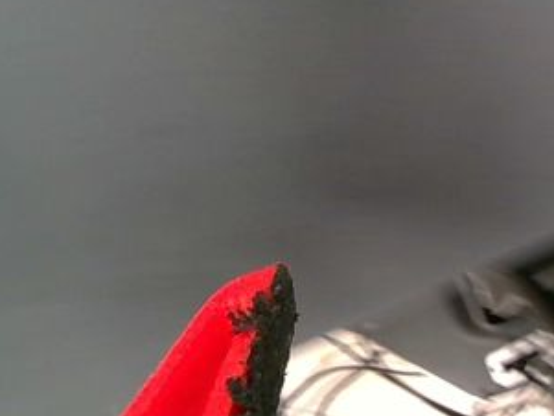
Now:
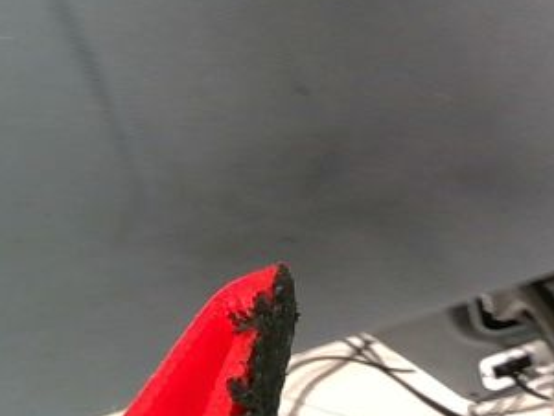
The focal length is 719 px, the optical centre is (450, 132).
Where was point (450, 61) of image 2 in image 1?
[322, 86]
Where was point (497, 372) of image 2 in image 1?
[506, 367]
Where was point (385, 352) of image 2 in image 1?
[393, 358]
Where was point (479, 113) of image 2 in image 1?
[362, 134]
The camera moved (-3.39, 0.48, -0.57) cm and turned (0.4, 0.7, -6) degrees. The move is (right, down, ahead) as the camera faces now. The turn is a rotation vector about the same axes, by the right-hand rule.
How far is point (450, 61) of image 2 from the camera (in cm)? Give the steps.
Same point in image 1: (322, 86)
Lens distortion: small
Corrected for the turn = (322, 86) rotated by (-0.4, -0.7, 6) degrees = (318, 77)
Disparity in x = 318 - 450 = -132 px
Pixels from centre = 318 - 450 = -132 px
Depth = (focal length * move right - pixels from centre * move ahead) / disparity = (719 * (-3.39) - (-132) * (-0.57)) / (-132) = (-2437.41 - 75.24) / (-132) = -2512.65 / (-132) = 19.0 cm
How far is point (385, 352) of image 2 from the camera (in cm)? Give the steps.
Same point in image 1: (393, 358)
Lens distortion: small
Corrected for the turn = (393, 358) rotated by (-0.4, -0.7, 6) degrees = (360, 356)
Disparity in x = 360 - 385 = -25 px
Pixels from centre = 360 - 450 = -90 px
Depth = (focal length * move right - pixels from centre * move ahead) / disparity = (719 * (-3.39) - (-90) * (-0.57)) / (-25) = (-2437.41 - 51.3) / (-25) = -2488.71 / (-25) = 99.5 cm
